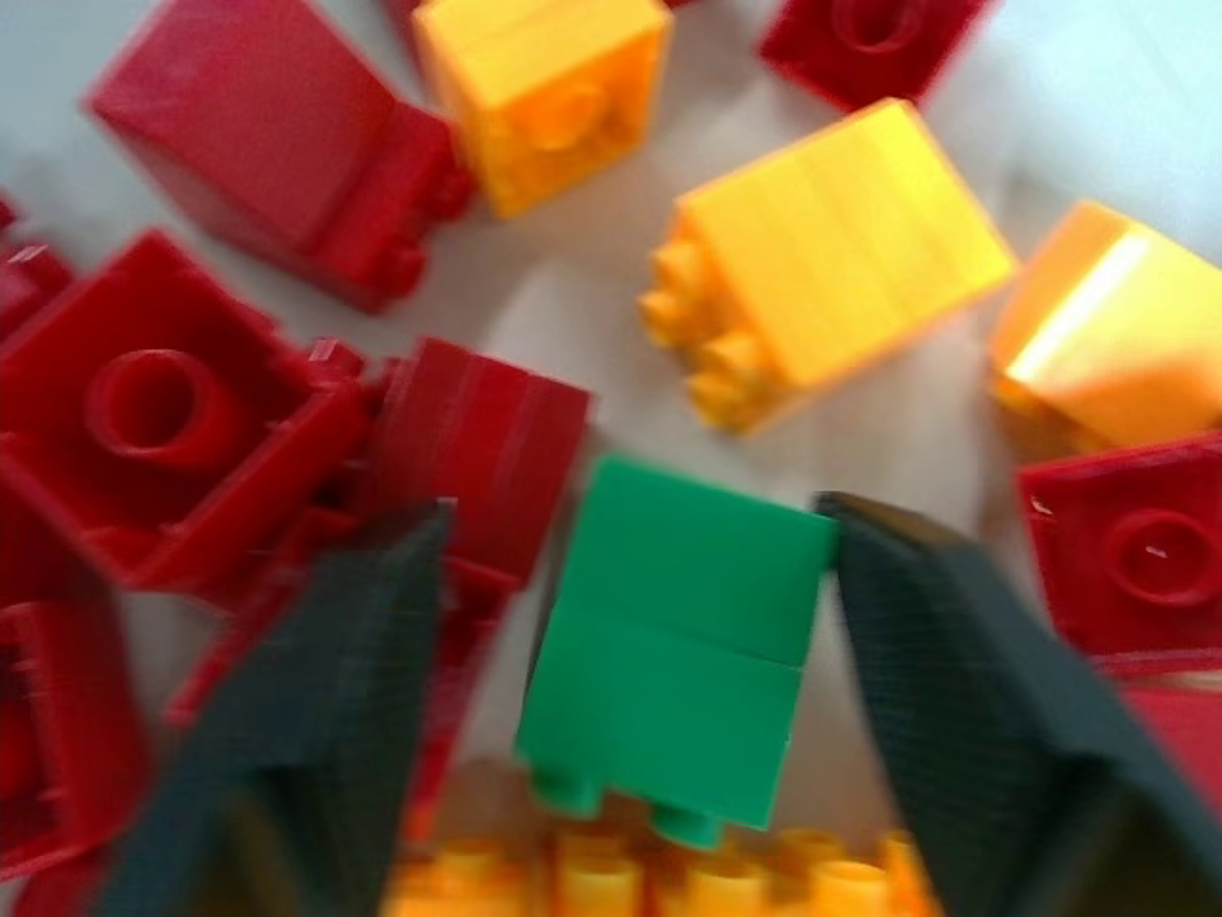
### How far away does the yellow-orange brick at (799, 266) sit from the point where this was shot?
10.0 centimetres

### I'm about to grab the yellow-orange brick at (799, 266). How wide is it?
3.1 centimetres

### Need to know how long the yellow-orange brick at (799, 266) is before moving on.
4.8 centimetres

